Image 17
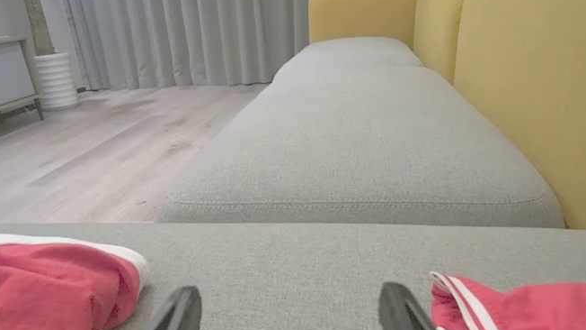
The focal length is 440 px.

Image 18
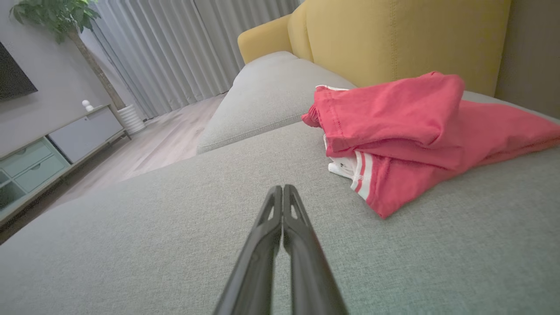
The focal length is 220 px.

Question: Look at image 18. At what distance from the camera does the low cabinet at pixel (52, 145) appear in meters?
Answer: 1.83 metres

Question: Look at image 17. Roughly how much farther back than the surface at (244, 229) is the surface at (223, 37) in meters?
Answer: 3.30 metres

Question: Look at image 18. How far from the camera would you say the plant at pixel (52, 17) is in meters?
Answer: 2.25 metres

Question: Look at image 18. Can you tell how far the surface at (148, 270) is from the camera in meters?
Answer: 0.22 metres

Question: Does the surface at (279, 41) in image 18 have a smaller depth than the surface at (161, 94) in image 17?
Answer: yes

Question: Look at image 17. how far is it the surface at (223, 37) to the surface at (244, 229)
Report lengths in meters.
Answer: 3.49 metres

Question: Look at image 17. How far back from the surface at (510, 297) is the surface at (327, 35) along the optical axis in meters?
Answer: 2.56 metres

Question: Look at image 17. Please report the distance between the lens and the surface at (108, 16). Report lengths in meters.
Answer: 3.82 metres

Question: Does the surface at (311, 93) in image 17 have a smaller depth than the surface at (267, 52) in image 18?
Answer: yes

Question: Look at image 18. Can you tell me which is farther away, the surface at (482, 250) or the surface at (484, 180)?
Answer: the surface at (484, 180)

